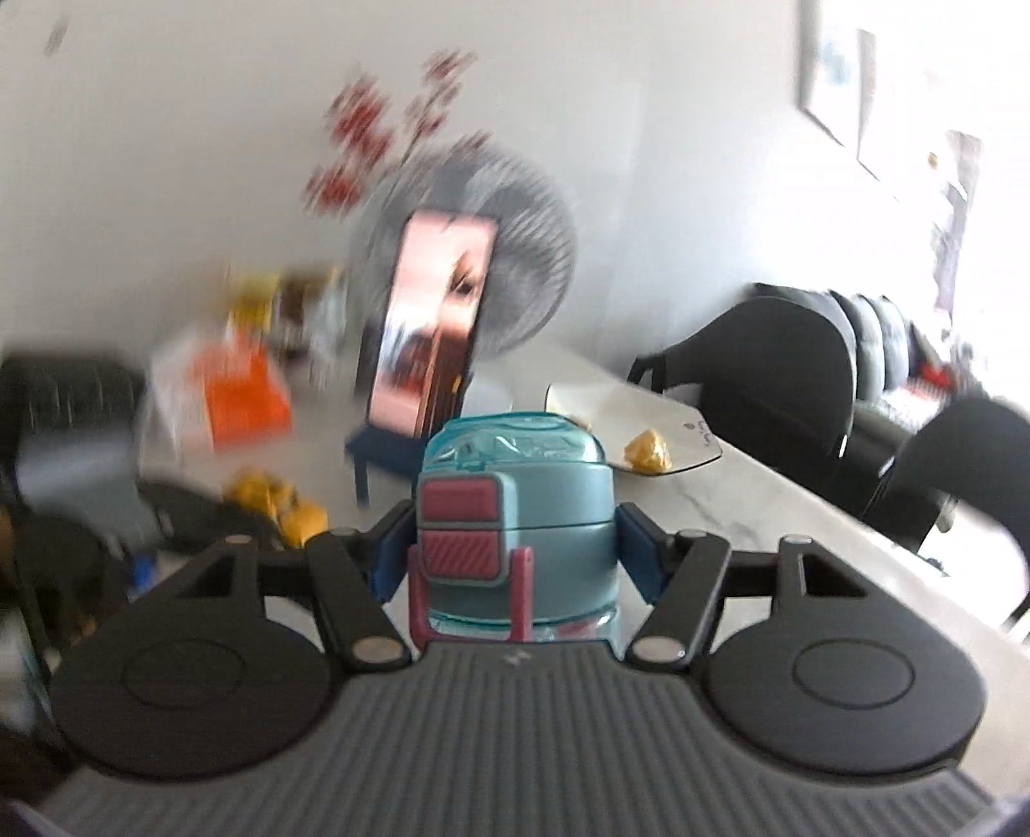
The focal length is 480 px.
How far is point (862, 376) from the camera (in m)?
1.565
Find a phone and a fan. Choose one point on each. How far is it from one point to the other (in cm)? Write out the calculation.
Phone: pixel (427, 341), depth ≈ 32.1 cm
Fan: pixel (484, 181), depth ≈ 35.5 cm
Gap across the image ≈ 14.0 cm
Depth gap = 35.5 - 32.1 = 3.4 cm
Total distance = √(gap across the image² + depth gap²) = √(14.0² + 3.4²) = 14.4 cm
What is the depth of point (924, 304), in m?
2.898
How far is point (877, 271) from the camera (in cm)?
208.5
